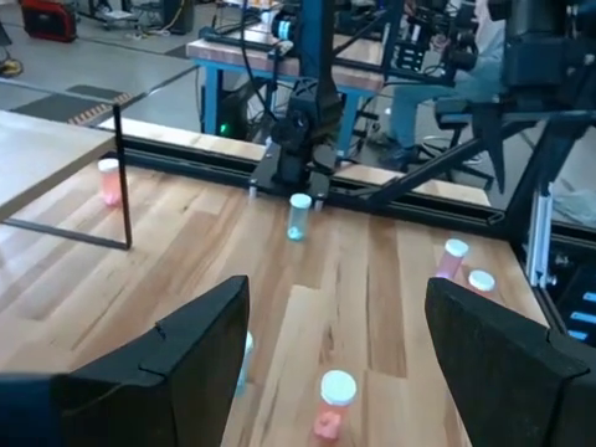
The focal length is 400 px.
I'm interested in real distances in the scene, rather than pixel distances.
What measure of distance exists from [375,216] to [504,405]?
57.1 centimetres

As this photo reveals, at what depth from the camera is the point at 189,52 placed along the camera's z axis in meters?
1.559

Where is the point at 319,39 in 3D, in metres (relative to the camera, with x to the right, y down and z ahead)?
(0.029, -0.246, 0.537)

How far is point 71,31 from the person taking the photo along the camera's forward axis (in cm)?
440.0

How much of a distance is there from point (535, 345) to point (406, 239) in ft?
1.763

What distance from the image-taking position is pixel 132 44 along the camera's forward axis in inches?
180.10

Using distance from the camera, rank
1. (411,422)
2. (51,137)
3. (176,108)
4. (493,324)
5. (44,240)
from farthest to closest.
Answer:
(176,108) > (44,240) > (51,137) > (411,422) > (493,324)

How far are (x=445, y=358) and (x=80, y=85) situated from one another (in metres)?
3.860

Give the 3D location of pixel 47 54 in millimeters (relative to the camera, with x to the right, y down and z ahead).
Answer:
(-2388, -1619, 3886)

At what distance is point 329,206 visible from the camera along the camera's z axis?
642mm

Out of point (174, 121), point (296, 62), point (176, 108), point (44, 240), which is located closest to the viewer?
point (44, 240)

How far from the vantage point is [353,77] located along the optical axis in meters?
1.483

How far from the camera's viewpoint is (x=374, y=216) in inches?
24.99

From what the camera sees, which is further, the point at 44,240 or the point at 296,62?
the point at 296,62

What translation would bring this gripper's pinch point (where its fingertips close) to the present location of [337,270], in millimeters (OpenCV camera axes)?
(37, 39, 402)

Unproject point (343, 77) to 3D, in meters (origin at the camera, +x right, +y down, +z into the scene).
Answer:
(0.169, -0.541, 1.491)

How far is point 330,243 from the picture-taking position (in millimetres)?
557

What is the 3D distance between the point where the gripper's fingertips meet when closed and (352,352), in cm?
31.8

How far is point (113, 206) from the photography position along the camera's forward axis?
0.563m

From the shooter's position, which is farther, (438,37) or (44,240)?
(438,37)

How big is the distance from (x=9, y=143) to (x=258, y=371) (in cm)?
30.6

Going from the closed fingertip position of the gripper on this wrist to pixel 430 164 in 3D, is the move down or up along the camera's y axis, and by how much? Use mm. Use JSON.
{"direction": "up", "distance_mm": 107}

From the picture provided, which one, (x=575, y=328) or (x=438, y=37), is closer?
(x=575, y=328)

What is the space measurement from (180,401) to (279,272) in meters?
0.433

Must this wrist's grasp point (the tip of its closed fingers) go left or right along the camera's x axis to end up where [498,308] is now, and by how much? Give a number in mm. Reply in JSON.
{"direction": "right", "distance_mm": 30}

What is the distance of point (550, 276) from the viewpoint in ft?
2.069

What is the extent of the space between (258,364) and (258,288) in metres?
0.104
